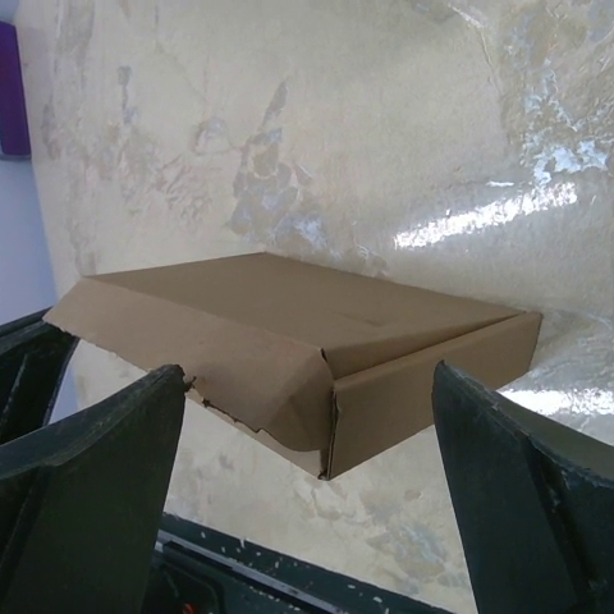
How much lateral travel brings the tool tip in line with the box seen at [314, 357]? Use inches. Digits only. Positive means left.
-0.1

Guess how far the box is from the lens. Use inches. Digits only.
5.7

